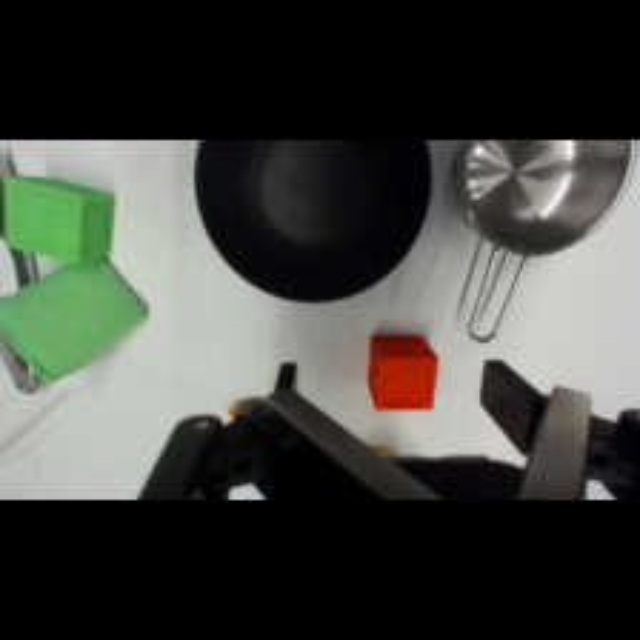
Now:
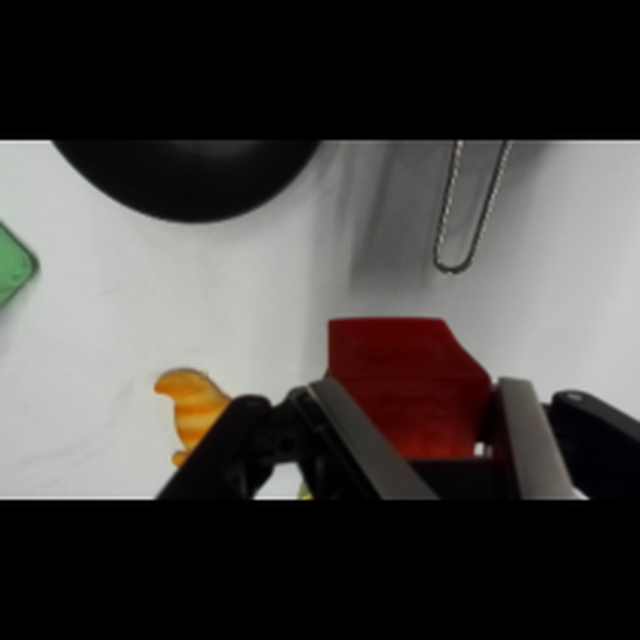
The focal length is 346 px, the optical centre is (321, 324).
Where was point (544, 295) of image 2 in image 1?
[546, 361]
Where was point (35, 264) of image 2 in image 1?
[146, 310]
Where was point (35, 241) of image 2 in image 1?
[149, 293]
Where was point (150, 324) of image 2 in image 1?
[233, 364]
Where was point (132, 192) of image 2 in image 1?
[261, 277]
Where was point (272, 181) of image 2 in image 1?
[366, 276]
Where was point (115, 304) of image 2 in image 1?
[207, 346]
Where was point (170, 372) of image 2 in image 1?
[243, 404]
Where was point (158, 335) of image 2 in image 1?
[238, 373]
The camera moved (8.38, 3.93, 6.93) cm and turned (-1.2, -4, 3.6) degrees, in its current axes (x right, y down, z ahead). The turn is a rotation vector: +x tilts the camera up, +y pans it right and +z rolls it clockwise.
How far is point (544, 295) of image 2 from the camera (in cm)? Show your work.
In image 1: (546, 361)
Lens distortion: small
Corrected for the turn = (546, 361) rotated by (1.2, 4, -3.6) degrees = (583, 340)
Disparity in y = 340 - 295 = 45 px
Pixels from centre = 340 - 324 = 16 px
Depth = (focal length · move down - pixels from centre · move ahead) / disparity = (346 · 3.93 - 16 · 6.93) / 45 = (1359.78 - 110.88) / 45 = 1248.9 / 45 = 27.8 cm
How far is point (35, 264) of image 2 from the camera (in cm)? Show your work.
In image 1: (146, 310)
Lens distortion: small
Corrected for the turn = (146, 310) rotated by (1.2, 4, -3.6) degrees = (174, 313)
Disparity in x = 174 - 35 = 139 px
Pixels from centre = 174 - 321 = -147 px
Depth = (focal length · move right - pixels from centre · move ahead) / disparity = (346 · 8.38 - (-147) · 6.93) / 139 = (2899.48 - (-1018.71)) / 139 = 3918.19 / 139 = 28.2 cm
